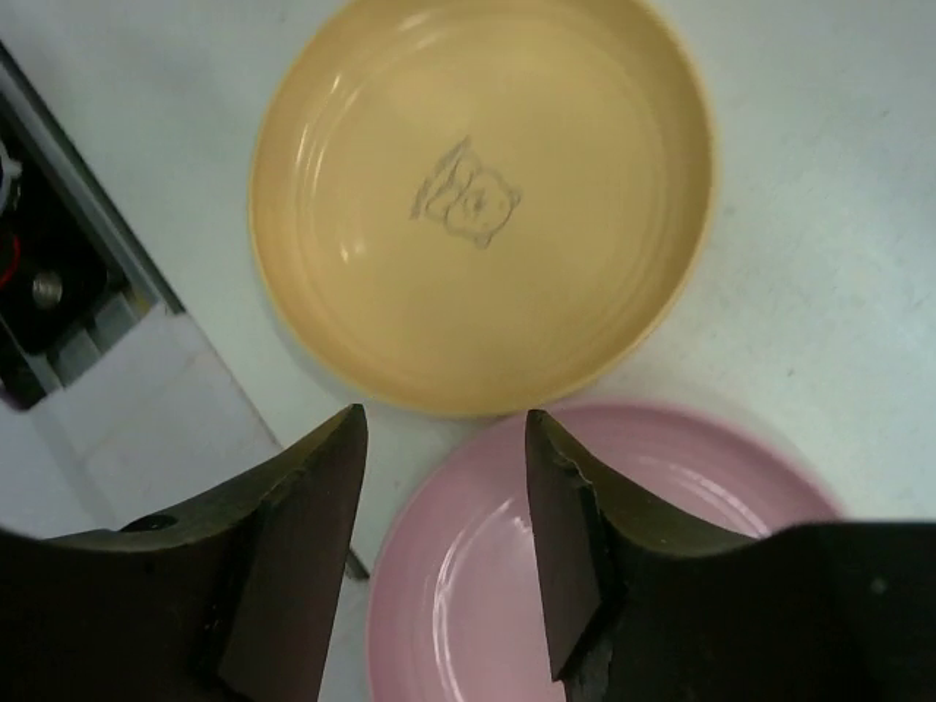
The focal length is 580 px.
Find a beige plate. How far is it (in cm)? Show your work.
Location: (483, 176)
Edge pixels: (250, 207), (708, 207)
Span in pixels = 708 - 250 = 458 px
Real span ≈ 19.1 cm
Distance from the camera = focal length × real span / span in pixels = 580 × 19.1 / 458 = 24.2 cm
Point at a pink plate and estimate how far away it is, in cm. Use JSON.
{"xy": [457, 635], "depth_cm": 24.3}
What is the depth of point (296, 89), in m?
0.255
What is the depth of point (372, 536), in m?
0.260
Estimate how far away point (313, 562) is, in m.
0.100
